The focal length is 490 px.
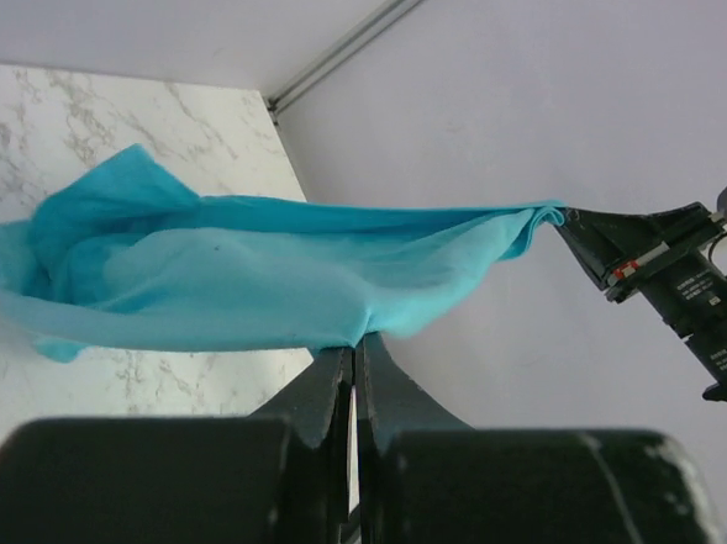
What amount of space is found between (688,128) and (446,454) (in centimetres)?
75.2

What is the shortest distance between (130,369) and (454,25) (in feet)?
2.188

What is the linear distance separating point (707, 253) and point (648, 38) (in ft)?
1.186

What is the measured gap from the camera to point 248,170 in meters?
0.790

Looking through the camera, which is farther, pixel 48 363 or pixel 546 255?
pixel 546 255

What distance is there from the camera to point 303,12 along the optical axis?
70.1 centimetres

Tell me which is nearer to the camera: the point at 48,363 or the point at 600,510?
the point at 600,510

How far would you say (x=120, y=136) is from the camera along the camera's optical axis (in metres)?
0.627

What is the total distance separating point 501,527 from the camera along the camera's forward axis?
0.097ft

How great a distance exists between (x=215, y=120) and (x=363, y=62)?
0.896 feet

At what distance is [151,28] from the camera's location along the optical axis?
1.941 feet

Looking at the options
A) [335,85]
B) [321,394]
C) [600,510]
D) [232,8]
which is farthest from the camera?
[335,85]

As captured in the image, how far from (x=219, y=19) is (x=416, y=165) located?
37.7 cm

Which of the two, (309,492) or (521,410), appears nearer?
(309,492)

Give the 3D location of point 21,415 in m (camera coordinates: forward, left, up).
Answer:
(0.447, 0.321, -0.134)

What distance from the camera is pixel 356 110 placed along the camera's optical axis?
33.89 inches

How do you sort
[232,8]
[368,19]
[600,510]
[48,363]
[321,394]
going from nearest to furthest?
[600,510], [321,394], [48,363], [232,8], [368,19]

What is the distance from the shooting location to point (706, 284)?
390 mm

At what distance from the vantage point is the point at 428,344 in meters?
0.896

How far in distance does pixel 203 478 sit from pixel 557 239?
772 mm

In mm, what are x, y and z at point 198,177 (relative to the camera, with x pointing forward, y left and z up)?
(704, 243, 139)

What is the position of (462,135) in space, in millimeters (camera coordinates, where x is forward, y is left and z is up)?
(776, -158, 220)

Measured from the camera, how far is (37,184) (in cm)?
52.7
